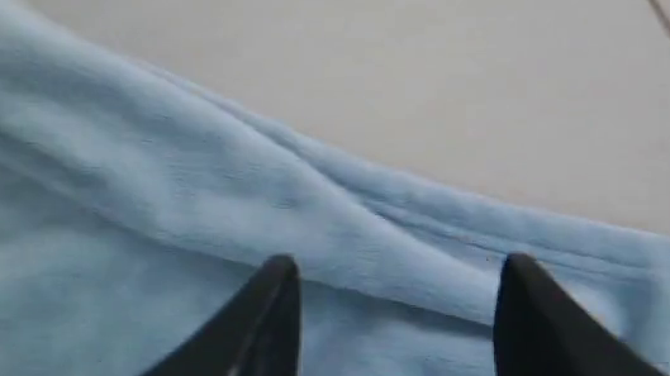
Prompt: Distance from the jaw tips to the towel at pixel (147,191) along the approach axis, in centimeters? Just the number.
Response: 17.2

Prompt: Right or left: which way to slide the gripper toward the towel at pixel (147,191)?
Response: left

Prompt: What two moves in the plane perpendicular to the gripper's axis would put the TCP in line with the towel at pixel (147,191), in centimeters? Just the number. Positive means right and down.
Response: -12.0, 5.9

